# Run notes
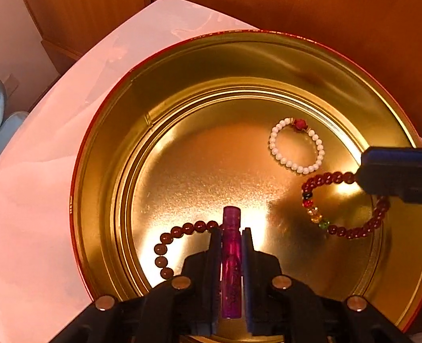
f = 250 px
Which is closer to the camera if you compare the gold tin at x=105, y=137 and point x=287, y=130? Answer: Out of the gold tin at x=105, y=137 and point x=287, y=130, closest to the camera is the gold tin at x=105, y=137.
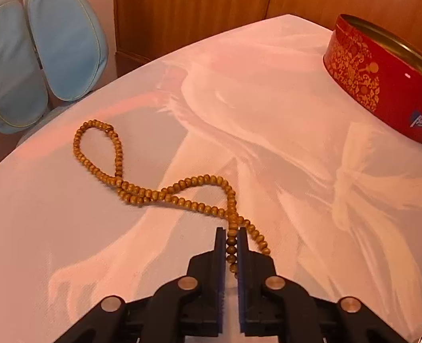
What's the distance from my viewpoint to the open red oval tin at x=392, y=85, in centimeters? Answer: Relative to the camera, the open red oval tin at x=392, y=85 sits at a depth of 22.1 cm.
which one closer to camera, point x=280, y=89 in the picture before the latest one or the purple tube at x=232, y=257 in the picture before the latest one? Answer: Checking point x=280, y=89 in the picture before the latest one against the purple tube at x=232, y=257 in the picture before the latest one, the one with less depth is the purple tube at x=232, y=257 in the picture before the latest one.
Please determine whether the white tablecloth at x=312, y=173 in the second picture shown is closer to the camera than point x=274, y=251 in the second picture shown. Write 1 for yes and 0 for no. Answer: 0
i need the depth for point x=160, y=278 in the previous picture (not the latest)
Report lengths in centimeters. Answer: In camera coordinates, point x=160, y=278 in the previous picture (not the latest) has a depth of 18.1 cm.
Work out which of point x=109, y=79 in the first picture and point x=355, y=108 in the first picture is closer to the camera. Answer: Weighing point x=109, y=79 in the first picture against point x=355, y=108 in the first picture for camera distance, the nearer is point x=355, y=108 in the first picture.
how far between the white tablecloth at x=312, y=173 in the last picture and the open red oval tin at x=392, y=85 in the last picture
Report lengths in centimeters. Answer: The estimated distance from the open red oval tin at x=392, y=85 in the last picture to the white tablecloth at x=312, y=173 in the last picture is 17.5 cm.
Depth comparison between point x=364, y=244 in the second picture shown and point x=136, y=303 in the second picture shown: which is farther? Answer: Between point x=364, y=244 in the second picture shown and point x=136, y=303 in the second picture shown, the one lying at greater depth is point x=364, y=244 in the second picture shown.
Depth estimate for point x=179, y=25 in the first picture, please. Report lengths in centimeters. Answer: The camera sees point x=179, y=25 in the first picture at a depth of 28.7 cm.
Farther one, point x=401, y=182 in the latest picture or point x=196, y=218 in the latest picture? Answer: Depth comparison of point x=401, y=182 in the latest picture and point x=196, y=218 in the latest picture: the farther is point x=401, y=182 in the latest picture.
